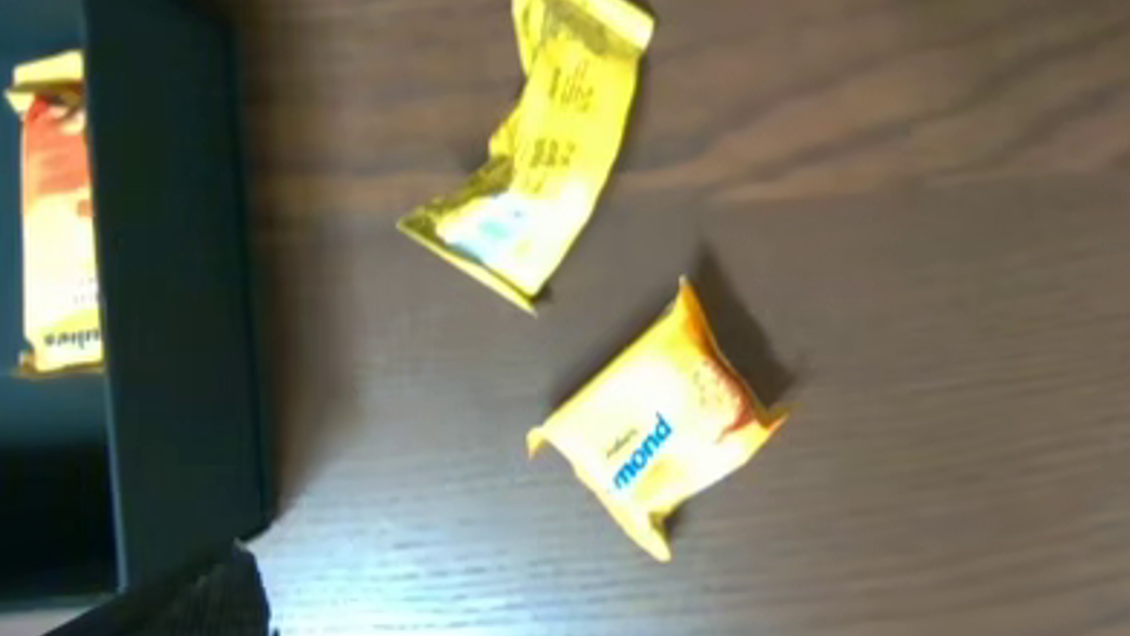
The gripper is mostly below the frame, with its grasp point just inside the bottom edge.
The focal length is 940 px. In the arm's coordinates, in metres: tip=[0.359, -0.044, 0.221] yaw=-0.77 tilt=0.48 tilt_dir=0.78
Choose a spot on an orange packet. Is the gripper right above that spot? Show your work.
Orange packet: at (657, 417)
Where the gripper would land: (704, 415)
Gap right in the picture ~ -0.015 m
Gap up in the picture ~ 0.000 m
Picture right, in the arm's axes = (cos(yaw), sin(yaw)) = (cos(-0.77), sin(-0.77)) = (0.718, -0.696)
Picture up, in the arm's axes = (-sin(yaw), cos(yaw)) = (0.696, 0.718)
Move = gap right * picture right + gap up * picture up = -0.015 * (0.718, -0.696) + 0.000 * (0.696, 0.718) = (-0.011, 0.010) m
New position = tip + move = (0.359, -0.044) + (-0.011, 0.010) = (0.348, -0.034) m
Length of the move = sqrt((-0.011)**2 + 0.010**2) = 0.015 m
Lined up (within 0.02 m)? 0.015 < 0.02, so yes
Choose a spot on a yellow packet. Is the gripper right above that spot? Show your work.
Yellow packet: at (538, 122)
Where the gripper would land: (704, 415)
Gap right in the picture ~ -0.052 m
Gap up in the picture ~ 0.092 m
Picture right, in the arm's axes = (cos(yaw), sin(yaw)) = (cos(-0.77), sin(-0.77)) = (0.718, -0.696)
Picture up, in the arm's axes = (-sin(yaw), cos(yaw)) = (0.696, 0.718)
Move = gap right * picture right + gap up * picture up = -0.052 * (0.718, -0.696) + 0.092 * (0.696, 0.718) = (0.027, 0.102) m
New position = tip + move = (0.359, -0.044) + (0.027, 0.102) = (0.386, 0.058) m
Length of the move = sqrt(0.027**2 + 0.102**2) = 0.106 m
Lined up (within 0.02 m)? 0.106 >= 0.02, so no
